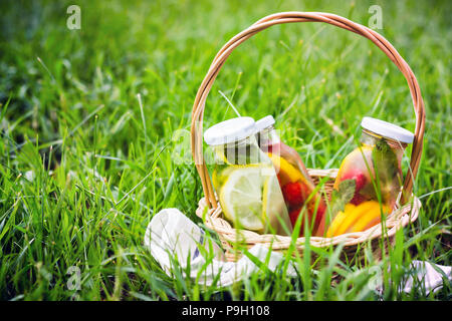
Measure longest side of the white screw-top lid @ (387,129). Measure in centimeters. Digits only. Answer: 5.0
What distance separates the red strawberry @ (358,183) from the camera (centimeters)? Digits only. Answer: 59.9
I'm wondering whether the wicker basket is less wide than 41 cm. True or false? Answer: True
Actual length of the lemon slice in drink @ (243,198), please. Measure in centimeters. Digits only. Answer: 5.7
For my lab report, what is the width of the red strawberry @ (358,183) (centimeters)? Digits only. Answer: 3.2
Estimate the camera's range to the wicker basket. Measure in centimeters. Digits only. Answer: 55.5
